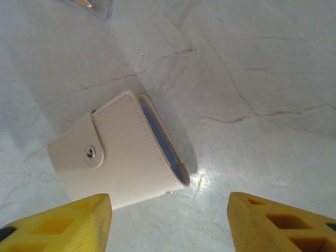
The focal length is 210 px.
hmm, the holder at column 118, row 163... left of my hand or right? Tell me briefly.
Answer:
Hmm, left.
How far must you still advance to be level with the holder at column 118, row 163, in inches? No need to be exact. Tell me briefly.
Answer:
Around 2 in forward.
